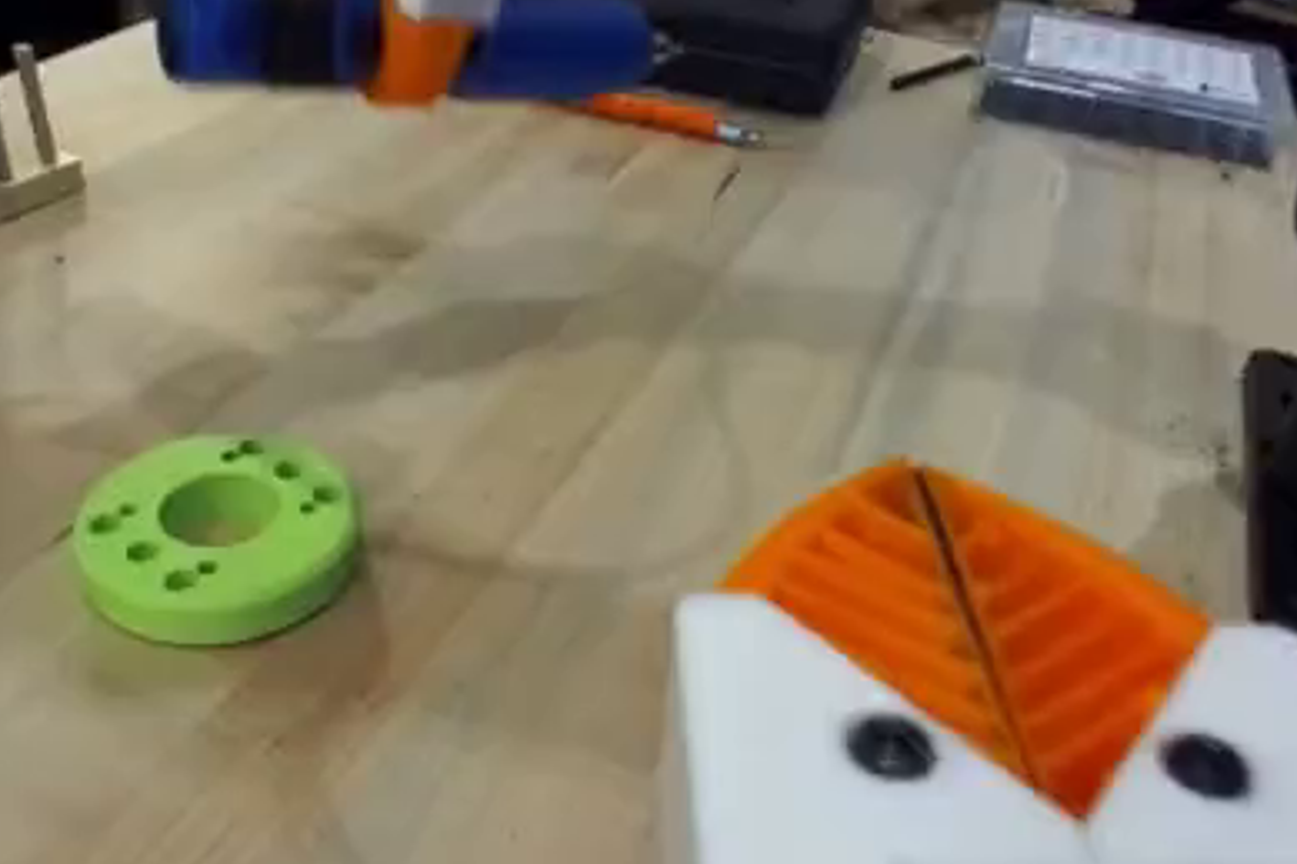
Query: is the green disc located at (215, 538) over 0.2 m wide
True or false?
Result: False
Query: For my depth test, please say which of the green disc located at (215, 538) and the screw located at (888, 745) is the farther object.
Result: Looks like the green disc.
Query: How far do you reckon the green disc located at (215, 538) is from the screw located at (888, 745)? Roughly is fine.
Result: Close to 0.33 m.
